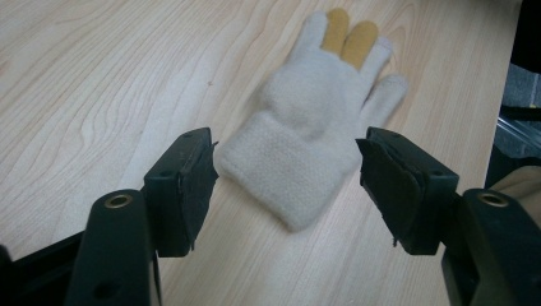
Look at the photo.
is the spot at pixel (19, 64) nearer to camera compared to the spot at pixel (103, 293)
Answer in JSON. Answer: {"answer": false}
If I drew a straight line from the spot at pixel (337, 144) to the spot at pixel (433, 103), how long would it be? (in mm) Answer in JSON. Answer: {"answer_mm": 117}
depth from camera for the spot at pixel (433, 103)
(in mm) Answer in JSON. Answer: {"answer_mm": 248}
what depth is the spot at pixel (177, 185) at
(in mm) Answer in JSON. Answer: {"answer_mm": 75}
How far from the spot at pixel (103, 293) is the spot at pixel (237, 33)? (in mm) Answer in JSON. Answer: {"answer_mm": 225}
